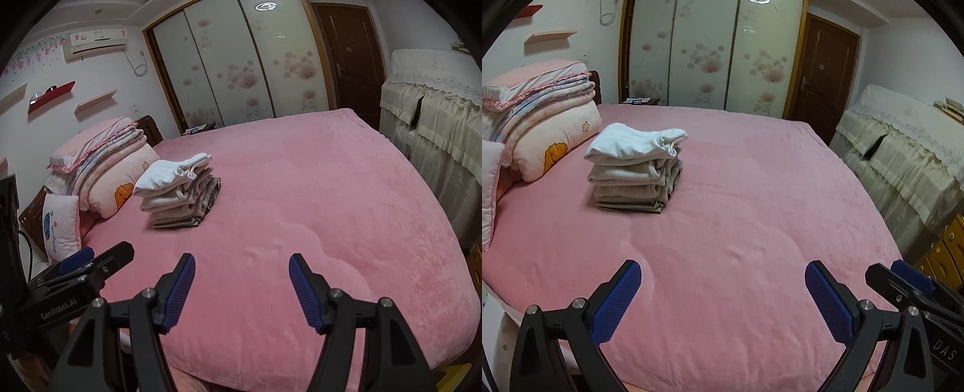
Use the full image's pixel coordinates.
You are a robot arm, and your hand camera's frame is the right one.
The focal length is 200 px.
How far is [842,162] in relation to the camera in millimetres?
1029

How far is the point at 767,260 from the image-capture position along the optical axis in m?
0.436

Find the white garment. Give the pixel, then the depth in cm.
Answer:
(633, 145), 50.5 cm

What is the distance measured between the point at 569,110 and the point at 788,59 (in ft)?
7.234

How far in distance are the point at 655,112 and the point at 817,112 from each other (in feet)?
8.081

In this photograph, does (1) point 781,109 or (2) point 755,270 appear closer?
(2) point 755,270

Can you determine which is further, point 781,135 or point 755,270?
point 781,135

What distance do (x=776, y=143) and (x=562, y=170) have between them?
3.738 feet

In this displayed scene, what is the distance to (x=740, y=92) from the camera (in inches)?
83.25

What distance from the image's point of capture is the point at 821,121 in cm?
274.5

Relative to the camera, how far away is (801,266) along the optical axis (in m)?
0.428

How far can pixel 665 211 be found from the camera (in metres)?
0.534

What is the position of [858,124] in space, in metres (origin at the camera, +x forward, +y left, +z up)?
(1.413, -1.249, 0.678)

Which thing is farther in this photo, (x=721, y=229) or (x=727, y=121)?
(x=727, y=121)

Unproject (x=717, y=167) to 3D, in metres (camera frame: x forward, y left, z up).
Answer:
(0.766, 0.022, 0.112)

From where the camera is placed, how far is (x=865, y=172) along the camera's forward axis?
1.194 metres

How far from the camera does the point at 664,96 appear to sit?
2.220 meters

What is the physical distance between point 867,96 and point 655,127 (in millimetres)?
2040
